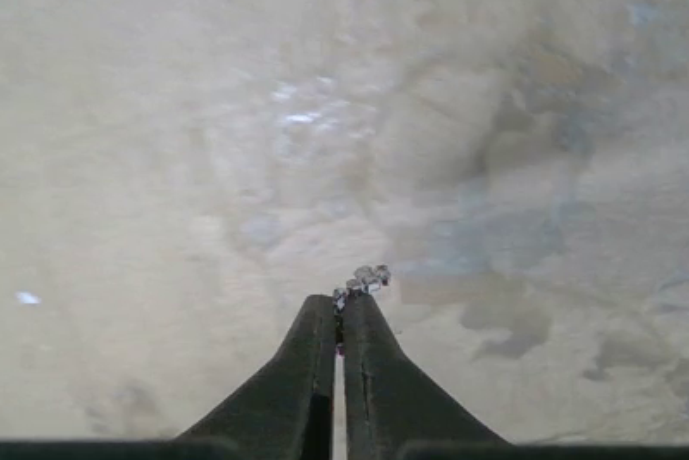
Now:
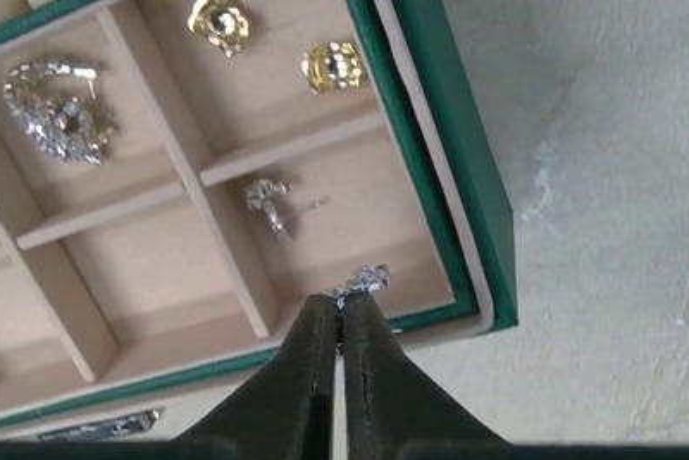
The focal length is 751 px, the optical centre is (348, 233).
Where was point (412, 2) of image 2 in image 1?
out of view
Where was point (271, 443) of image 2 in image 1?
on the gripper
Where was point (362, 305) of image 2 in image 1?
on the gripper
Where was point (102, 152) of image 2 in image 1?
out of view
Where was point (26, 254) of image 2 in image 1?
out of view
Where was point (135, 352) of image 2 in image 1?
out of view
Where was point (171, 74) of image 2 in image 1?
out of view
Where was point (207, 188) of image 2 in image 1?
out of view
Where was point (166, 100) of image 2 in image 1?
out of view
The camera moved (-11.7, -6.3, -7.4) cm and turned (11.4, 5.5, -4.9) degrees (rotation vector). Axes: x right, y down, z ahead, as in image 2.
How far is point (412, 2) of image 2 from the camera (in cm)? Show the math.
Match in image 1: out of view, so can't triangulate
Depth ≈ 13.5 cm
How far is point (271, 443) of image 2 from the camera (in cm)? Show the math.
Match in image 1: it moves with the camera, so can't triangulate
Depth ≈ 7.7 cm
